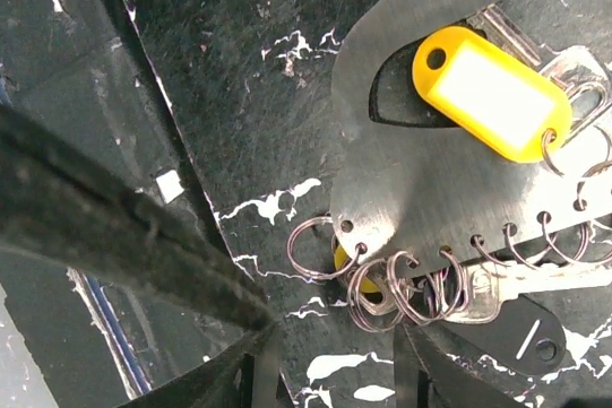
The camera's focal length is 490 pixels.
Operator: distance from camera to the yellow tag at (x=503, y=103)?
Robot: roughly 132 millimetres
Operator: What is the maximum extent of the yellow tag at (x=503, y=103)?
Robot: roughly 48 millimetres
